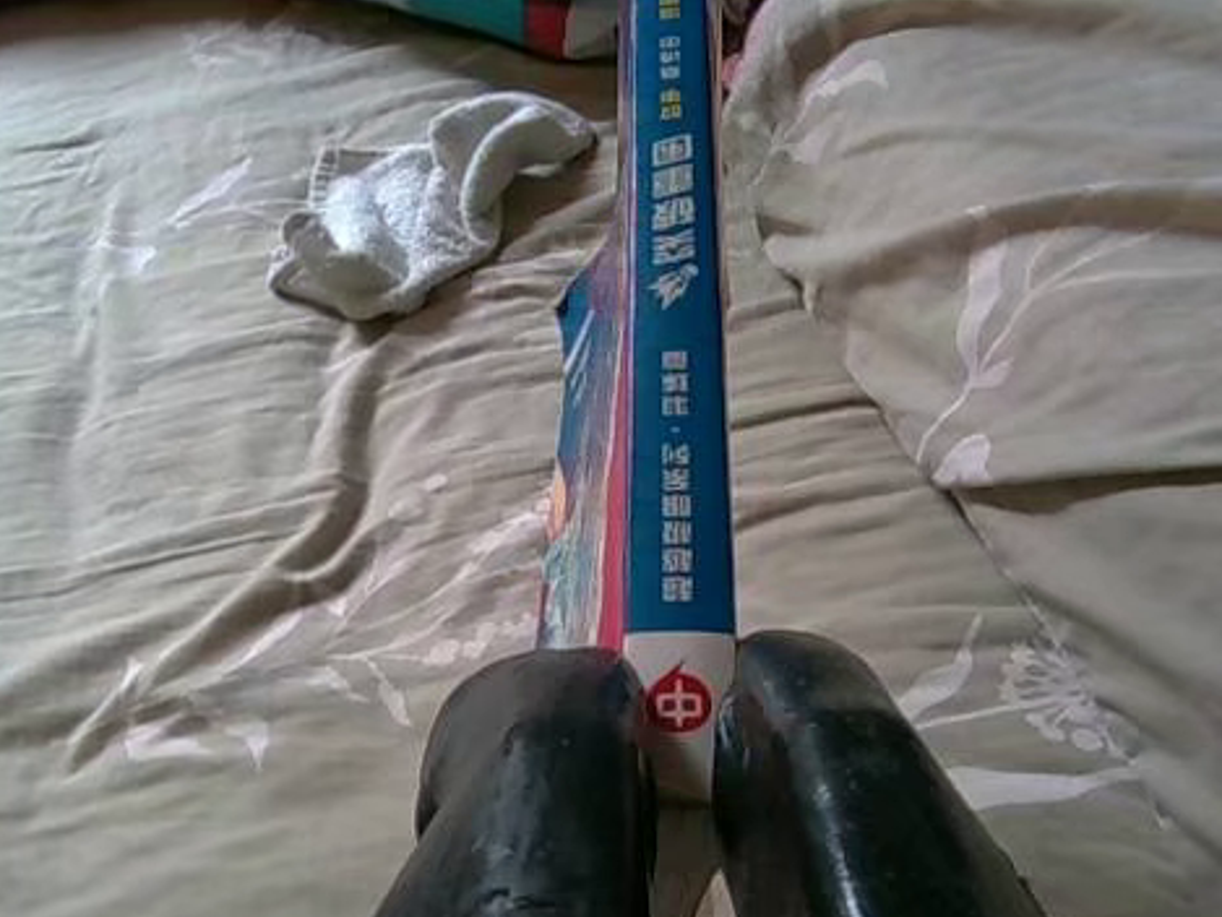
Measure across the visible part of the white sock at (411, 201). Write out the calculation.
Real size ≈ 20.7 cm
Edges: (279, 296), (550, 102)
Size in pixels = √((550 − 279)² + (296 − 102)²) = 333 px
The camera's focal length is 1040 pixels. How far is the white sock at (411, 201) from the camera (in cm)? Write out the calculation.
Depth = focal length × real size ÷ size in pixels = 1040 × 20.7 ÷ 333 = 64.6 cm
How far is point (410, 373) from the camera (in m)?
0.558
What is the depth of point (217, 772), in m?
0.414
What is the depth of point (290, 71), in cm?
76.4
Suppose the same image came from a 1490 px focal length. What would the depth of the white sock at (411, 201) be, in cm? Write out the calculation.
Depth = focal length × real size ÷ size in pixels = 1490 × 20.7 ÷ 333 = 92.6 cm
